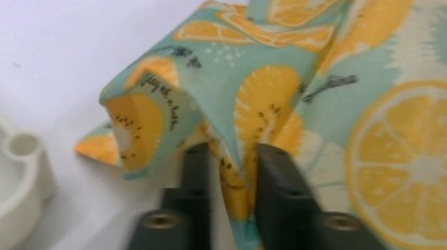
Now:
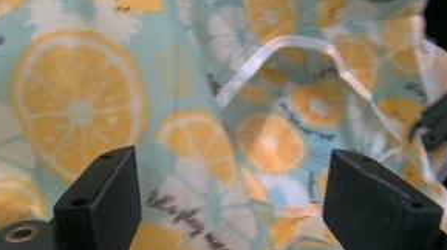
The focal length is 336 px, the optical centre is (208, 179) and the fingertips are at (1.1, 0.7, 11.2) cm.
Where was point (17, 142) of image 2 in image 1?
[333, 189]
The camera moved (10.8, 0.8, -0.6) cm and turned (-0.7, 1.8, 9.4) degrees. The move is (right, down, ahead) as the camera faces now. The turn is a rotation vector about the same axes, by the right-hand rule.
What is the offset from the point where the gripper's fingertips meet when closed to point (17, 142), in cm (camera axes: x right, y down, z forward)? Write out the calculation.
Match in image 1: (333, 189)
Lens distortion: small
Without the rotation = (333, 189) rotated by (0.7, -1.8, -9.4) degrees = (321, 165)
Disparity in x = 321 − 17 = 304 px
Pixels from centre = 321 − 208 = 113 px
Depth = (focal length × move right − pixels from centre × move ahead) / disparity = (336 × 10.8 − 113 × (-0.6)) / 304 = (3628.8 − (-67.8)) / 304 = 3696.6 / 304 = 12.2 cm
Right of the camera = (x − centre x) × depth / focal length = (17 − 208) × 12.2 / 336 = -6.9 cm
Down from the camera = (y − centre y) × depth / focal length = (142 − 179) × 12.2 / 336 = -1.3 cm
Offset = (right, down, depth) − fingertips = (-6.9, -1.3, 12.2) − (1.1, 0.7, 11.2) = (-8.0, -2.0, 1.0) cm
If I closed now, would that point be between the fingertips? no
